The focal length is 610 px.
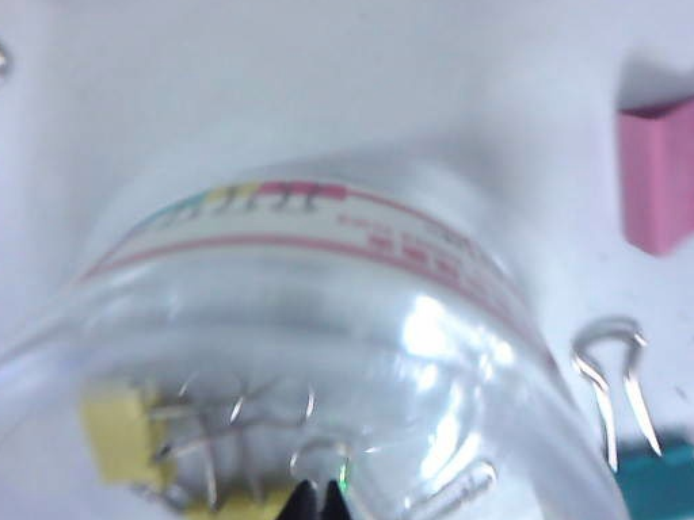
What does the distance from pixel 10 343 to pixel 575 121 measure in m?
0.122

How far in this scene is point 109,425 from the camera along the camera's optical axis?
132mm

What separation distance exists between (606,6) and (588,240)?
1.69 inches

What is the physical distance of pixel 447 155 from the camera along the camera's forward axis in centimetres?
11.4

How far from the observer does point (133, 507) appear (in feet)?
0.496

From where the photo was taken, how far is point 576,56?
0.347 feet

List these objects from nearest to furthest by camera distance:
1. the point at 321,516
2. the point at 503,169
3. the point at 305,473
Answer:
1. the point at 321,516
2. the point at 503,169
3. the point at 305,473

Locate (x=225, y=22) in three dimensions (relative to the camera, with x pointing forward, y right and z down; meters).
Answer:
(0.106, -0.021, -0.041)

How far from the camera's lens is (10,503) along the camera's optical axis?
152mm

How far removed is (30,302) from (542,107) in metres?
0.109

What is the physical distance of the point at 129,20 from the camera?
10.7 cm

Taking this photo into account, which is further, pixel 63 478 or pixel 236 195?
pixel 63 478

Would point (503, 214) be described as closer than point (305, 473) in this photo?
Yes

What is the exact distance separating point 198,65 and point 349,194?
3.5cm

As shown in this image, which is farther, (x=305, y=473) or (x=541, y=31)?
(x=305, y=473)

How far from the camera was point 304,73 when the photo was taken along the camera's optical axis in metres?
0.109

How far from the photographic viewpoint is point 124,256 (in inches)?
4.84

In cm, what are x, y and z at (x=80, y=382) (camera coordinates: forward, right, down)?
(13.3, -5.5, 2.6)

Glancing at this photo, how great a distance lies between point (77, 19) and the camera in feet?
0.353

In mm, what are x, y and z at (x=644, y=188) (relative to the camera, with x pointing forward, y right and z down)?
(107, 53, -13)

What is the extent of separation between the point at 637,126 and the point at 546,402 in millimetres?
60

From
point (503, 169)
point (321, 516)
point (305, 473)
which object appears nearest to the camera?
point (321, 516)

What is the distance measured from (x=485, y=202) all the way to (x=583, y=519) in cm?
7.9
